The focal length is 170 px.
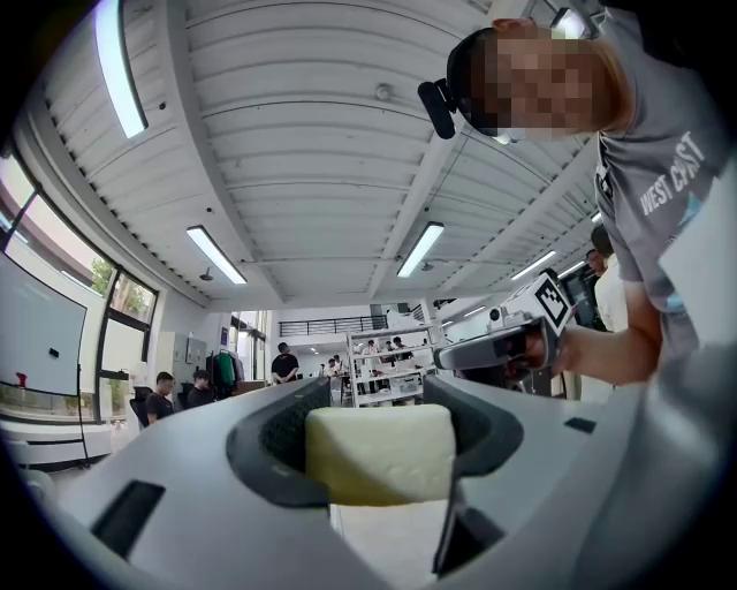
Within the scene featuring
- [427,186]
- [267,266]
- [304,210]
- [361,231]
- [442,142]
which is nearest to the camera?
[442,142]

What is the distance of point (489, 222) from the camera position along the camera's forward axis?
229.0 centimetres

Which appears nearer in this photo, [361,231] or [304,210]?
[304,210]

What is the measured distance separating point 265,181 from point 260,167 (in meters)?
0.149

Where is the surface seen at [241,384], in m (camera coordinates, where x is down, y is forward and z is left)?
(2.038, 3.132, 2.969)

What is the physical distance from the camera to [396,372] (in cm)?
312.4

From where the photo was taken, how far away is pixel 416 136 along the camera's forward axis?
3.794 ft

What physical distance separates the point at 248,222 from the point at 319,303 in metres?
2.376

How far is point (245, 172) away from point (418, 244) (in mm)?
1982

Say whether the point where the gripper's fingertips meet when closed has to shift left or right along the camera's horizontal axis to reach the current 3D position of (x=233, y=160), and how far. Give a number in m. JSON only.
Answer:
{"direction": "left", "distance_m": 1.206}

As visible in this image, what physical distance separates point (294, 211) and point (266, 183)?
0.434m

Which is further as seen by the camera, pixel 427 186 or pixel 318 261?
pixel 318 261

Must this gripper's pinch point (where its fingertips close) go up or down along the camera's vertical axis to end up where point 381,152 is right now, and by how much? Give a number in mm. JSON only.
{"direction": "up", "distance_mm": 1308}

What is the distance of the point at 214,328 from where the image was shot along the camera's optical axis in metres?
3.412

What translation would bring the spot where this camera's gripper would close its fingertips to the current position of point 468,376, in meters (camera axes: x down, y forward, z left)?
(0.050, 0.081, -0.113)

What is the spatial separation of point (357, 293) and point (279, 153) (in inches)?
125.37

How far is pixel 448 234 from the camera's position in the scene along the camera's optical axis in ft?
8.150

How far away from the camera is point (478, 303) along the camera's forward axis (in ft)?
17.079

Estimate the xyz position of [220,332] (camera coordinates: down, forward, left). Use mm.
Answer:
(986, 3622, 3943)

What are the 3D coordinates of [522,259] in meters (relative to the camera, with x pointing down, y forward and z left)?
(-0.884, 3.562, -3.806)

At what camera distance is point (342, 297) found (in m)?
3.963

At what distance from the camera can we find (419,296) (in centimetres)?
432.0

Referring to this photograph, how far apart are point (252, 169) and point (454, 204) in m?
2.233

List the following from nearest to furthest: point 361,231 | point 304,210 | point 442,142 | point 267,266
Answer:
1. point 442,142
2. point 304,210
3. point 361,231
4. point 267,266

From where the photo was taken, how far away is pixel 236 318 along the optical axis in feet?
15.790

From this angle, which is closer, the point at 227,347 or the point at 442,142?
the point at 442,142

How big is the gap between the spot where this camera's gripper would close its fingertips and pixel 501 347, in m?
0.140
